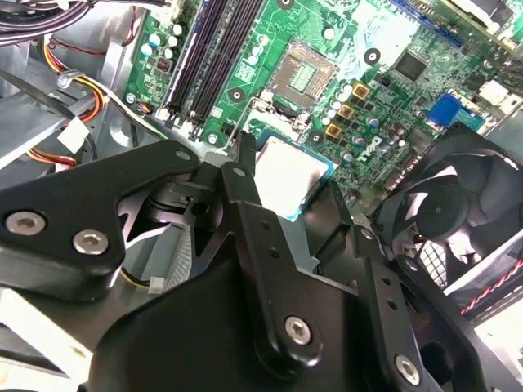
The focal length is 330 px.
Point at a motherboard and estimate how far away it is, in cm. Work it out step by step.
Position in the image: (346, 87)
Opposite edges: (151, 109), (516, 109)
Span in pixels = 516 - 151 = 365 px
True span ≈ 26.9 cm
Depth = focal length * true span / span in pixels = 330 * 26.9 / 365 = 24.3 cm
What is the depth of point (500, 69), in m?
0.23
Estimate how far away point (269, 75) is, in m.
0.25
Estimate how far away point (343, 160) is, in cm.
28.6
